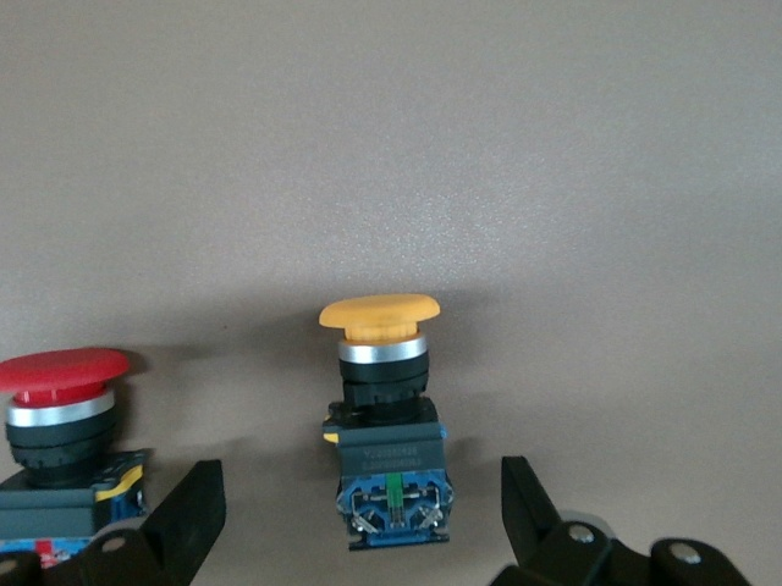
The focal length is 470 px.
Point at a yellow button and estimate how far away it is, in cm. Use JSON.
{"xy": [375, 318], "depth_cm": 15.0}
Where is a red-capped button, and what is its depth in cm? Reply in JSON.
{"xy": [61, 377], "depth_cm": 14.6}
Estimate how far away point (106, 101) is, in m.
0.169
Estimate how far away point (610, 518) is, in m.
0.182
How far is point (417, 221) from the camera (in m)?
0.176
